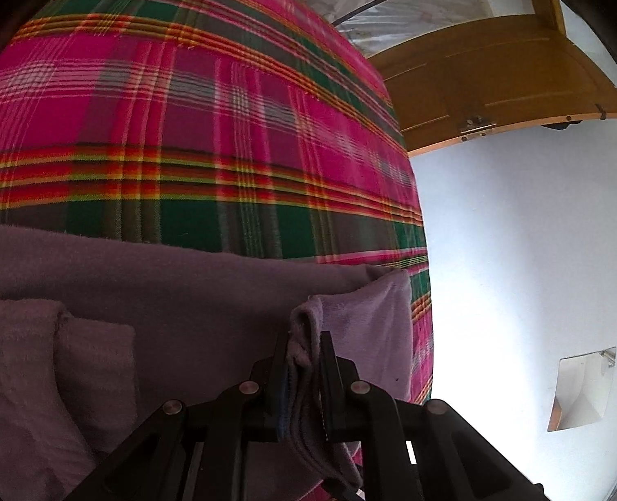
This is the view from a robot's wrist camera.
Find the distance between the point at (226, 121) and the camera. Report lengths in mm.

approximately 159 mm

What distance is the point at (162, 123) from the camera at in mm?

approximately 122 mm

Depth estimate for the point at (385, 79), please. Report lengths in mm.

approximately 1257 mm

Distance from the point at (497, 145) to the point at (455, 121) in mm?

approximately 410 mm

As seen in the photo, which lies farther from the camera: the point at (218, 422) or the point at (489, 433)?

the point at (489, 433)

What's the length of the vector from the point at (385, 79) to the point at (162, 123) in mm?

approximately 1634 mm

